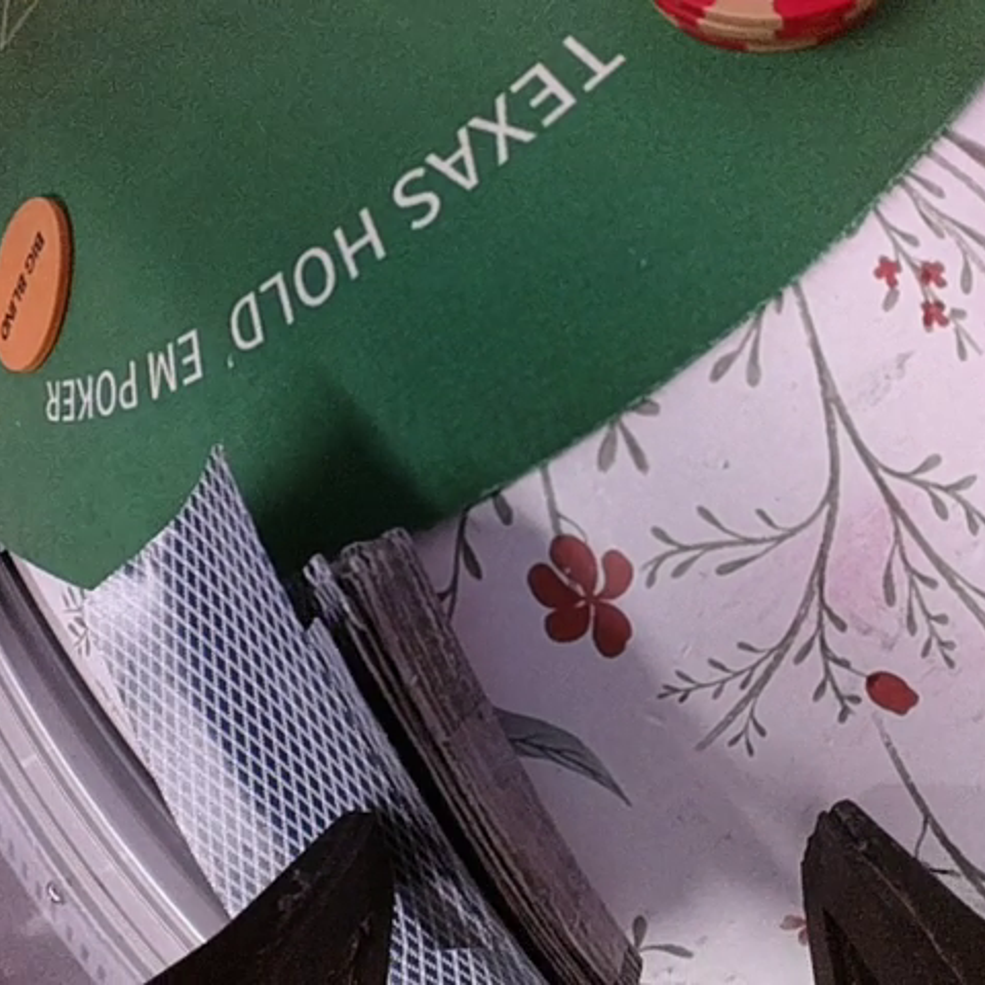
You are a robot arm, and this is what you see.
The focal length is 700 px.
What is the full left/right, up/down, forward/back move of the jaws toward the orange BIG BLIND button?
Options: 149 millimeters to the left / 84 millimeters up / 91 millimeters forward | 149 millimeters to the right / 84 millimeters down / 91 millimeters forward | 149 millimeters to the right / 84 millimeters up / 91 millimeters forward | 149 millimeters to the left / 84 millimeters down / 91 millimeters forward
149 millimeters to the left / 84 millimeters up / 91 millimeters forward
